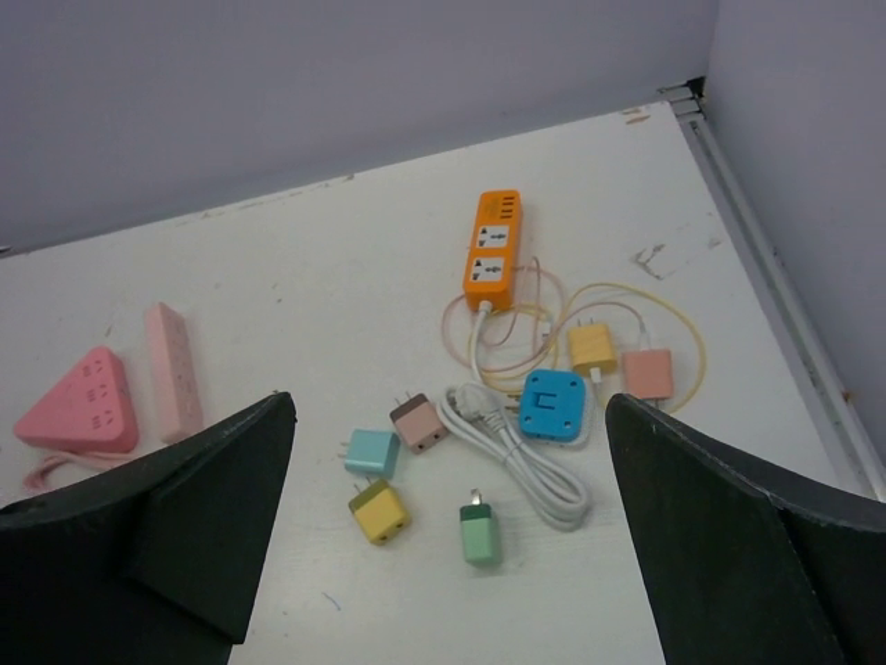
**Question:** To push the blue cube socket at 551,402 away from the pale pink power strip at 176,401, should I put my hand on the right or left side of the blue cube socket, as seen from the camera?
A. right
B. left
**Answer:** B

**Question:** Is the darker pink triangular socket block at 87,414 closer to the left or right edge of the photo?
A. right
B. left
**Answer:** B

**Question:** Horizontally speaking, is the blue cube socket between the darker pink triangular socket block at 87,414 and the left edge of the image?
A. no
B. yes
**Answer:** A

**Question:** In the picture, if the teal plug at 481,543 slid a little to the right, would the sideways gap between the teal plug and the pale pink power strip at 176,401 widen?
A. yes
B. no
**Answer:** A

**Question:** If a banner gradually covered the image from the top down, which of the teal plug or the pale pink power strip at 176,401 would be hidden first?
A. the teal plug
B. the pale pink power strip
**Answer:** B

